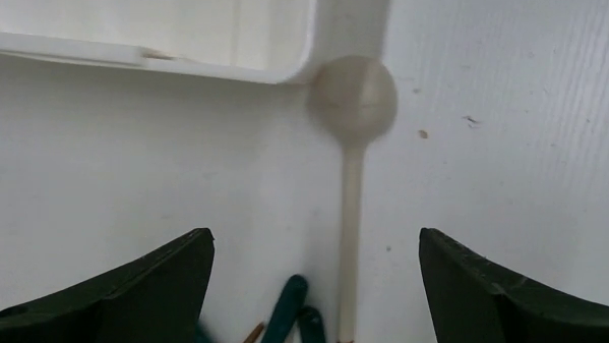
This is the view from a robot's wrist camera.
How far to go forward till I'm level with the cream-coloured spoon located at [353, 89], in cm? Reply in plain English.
Moving straight along its axis, the tool tip reaches the level of the cream-coloured spoon located at [353, 89] after 11.1cm.

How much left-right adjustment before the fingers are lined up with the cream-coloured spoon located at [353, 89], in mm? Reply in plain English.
To be in line with the cream-coloured spoon located at [353, 89], the fingertips should slide 21mm right.

